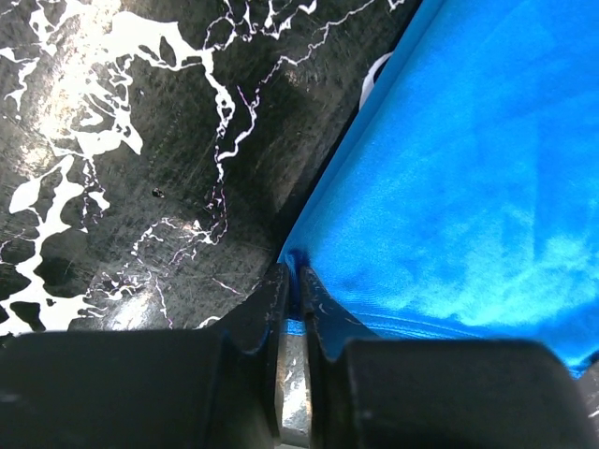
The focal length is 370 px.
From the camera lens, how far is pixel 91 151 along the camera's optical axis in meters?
0.12

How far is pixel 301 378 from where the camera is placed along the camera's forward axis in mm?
205

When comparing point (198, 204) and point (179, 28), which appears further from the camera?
point (198, 204)

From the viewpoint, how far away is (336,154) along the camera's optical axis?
139 millimetres

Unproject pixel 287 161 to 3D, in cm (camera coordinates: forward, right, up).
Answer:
(13.8, -0.5, 2.5)

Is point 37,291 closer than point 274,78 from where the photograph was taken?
No

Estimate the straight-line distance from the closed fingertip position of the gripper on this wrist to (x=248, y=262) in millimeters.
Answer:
23

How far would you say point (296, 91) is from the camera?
125mm

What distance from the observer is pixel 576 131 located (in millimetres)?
152

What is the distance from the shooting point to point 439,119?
0.14m

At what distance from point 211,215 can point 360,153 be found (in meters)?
0.06

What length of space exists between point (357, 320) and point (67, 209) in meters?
0.11

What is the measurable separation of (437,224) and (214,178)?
9.8 centimetres

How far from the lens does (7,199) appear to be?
122 millimetres

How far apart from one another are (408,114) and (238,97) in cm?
6.2

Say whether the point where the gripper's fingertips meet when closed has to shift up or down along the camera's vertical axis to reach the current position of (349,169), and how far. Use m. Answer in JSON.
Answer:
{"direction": "up", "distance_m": 0.042}

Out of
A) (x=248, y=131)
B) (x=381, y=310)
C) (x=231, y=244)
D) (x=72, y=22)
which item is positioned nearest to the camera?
(x=72, y=22)

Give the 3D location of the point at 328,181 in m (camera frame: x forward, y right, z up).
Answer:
(0.144, 0.011, 0.018)

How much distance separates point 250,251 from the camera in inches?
6.08

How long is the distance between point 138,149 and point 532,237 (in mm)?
181

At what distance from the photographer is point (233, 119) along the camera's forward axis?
125 mm

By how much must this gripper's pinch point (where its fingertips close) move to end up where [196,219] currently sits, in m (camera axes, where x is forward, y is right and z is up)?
(-0.008, -0.039, 0.023)

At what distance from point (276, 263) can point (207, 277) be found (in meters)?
0.03

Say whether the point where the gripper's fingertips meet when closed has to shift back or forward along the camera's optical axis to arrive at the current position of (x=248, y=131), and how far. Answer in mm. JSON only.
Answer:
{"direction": "back", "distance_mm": 20}

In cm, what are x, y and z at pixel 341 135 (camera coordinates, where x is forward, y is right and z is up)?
(13.7, 1.5, 3.5)

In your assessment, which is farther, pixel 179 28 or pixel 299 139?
pixel 299 139

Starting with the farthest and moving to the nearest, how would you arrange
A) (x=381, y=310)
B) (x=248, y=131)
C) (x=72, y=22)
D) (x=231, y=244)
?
1. (x=381, y=310)
2. (x=231, y=244)
3. (x=248, y=131)
4. (x=72, y=22)
